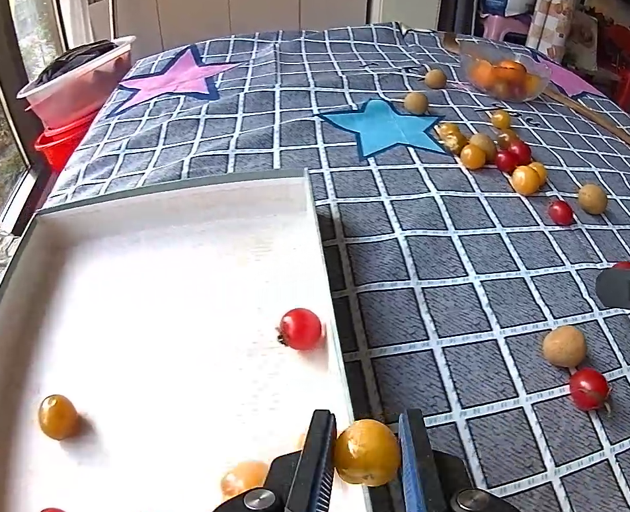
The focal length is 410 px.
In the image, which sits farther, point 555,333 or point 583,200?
point 583,200

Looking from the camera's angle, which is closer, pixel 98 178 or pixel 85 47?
pixel 98 178

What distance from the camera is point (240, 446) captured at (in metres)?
0.169

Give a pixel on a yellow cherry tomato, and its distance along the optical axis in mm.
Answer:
(367, 452), 100 mm

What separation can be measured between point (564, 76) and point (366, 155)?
0.499m

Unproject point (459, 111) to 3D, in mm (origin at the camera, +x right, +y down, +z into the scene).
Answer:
(157, -168, 421)

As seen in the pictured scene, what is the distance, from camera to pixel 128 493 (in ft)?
0.494

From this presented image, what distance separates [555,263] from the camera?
0.251m

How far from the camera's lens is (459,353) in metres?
0.204

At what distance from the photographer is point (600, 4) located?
6.018 feet

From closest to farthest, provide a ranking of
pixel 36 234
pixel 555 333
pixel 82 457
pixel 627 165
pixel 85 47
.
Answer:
pixel 82 457 → pixel 555 333 → pixel 36 234 → pixel 627 165 → pixel 85 47

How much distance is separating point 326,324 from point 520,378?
110 millimetres

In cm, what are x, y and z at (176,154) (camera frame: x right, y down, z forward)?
(-13.1, -9.8, 36.4)

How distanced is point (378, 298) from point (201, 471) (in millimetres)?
134

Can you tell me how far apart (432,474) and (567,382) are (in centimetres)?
15.8

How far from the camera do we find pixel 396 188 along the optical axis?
310mm

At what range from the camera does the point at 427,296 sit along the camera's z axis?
23.3 cm

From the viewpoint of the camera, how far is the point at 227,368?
7.83 inches
